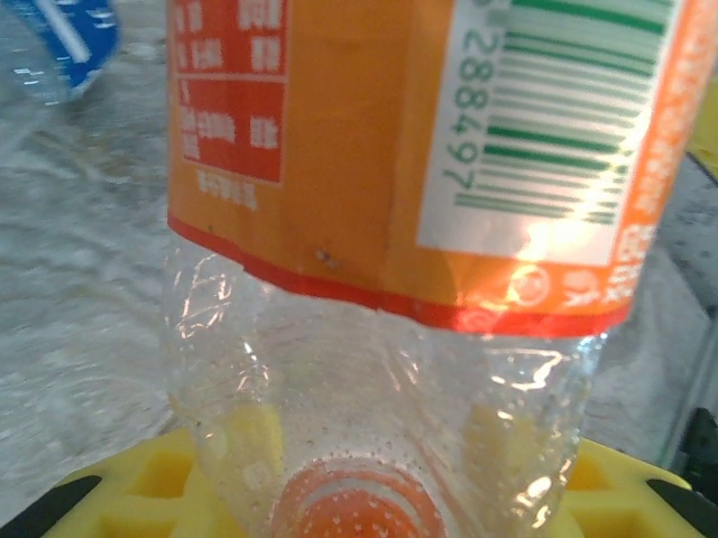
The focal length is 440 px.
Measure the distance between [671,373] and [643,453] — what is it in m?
0.12

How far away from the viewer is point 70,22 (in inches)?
8.05

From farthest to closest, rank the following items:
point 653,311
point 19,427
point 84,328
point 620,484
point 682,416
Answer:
point 653,311 > point 682,416 > point 84,328 > point 19,427 > point 620,484

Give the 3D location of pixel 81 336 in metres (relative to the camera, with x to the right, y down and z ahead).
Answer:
(-0.138, 0.033, 0.213)

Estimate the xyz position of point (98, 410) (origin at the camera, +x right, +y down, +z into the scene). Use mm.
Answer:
(-126, 67, 207)

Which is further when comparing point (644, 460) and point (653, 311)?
point (653, 311)

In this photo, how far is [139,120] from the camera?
26.5cm

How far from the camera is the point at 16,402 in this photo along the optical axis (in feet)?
0.63

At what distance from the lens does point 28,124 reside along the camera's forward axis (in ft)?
0.76

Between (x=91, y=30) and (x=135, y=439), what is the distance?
201 mm

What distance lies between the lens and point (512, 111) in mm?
41

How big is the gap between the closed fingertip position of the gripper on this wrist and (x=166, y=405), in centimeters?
16.7

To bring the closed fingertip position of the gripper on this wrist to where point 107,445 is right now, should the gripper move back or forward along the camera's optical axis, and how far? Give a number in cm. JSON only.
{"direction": "forward", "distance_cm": 11.1}

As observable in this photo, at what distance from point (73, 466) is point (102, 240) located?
11.1 centimetres

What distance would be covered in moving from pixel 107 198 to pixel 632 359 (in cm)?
49.0

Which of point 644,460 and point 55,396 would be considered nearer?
point 55,396

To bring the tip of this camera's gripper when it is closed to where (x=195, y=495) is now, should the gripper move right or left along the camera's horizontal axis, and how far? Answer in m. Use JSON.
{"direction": "left", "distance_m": 0.024}

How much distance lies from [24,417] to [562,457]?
223 mm

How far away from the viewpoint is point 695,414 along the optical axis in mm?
478

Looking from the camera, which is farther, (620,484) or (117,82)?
(117,82)

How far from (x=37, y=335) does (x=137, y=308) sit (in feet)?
0.14

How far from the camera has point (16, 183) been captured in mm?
220

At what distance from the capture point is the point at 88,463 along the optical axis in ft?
0.65

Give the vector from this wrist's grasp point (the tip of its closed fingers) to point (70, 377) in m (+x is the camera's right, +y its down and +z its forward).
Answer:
(-0.140, 0.016, 0.112)

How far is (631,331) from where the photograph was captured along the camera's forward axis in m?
0.47

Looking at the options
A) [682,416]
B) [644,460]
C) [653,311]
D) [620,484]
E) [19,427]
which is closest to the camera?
[620,484]

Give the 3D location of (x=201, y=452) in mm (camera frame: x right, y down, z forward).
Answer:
(-26, 29, 70)
